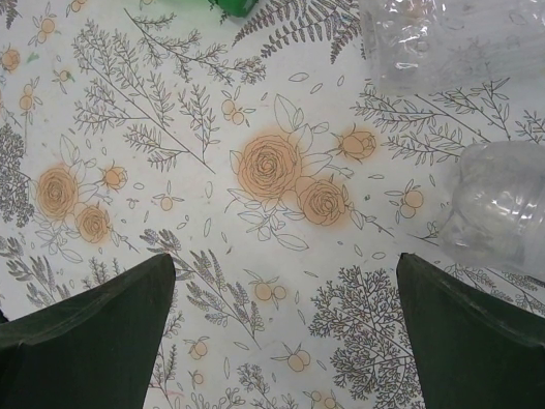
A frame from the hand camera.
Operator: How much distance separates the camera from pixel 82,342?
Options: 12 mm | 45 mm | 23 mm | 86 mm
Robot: 86 mm
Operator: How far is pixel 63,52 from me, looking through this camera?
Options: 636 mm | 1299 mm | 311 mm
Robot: 311 mm
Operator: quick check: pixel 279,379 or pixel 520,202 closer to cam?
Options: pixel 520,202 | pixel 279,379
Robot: pixel 520,202
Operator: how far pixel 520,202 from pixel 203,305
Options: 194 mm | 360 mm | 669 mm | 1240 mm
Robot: 194 mm
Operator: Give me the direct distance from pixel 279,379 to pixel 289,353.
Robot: 18 mm.
